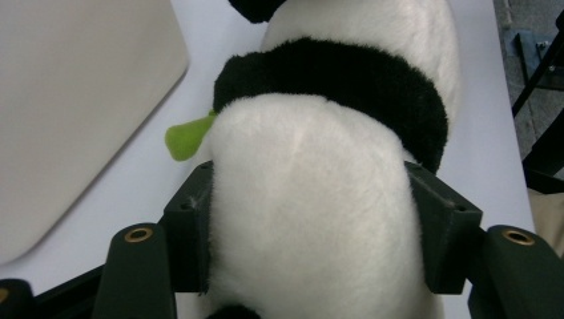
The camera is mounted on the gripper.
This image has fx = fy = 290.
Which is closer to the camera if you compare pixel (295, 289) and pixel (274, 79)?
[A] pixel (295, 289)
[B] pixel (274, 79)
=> A
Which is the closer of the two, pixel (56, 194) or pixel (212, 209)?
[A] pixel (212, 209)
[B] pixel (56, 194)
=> A
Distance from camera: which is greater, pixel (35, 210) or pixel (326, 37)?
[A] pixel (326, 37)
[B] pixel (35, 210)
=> B
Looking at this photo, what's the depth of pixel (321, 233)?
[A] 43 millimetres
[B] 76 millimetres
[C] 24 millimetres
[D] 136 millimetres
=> B
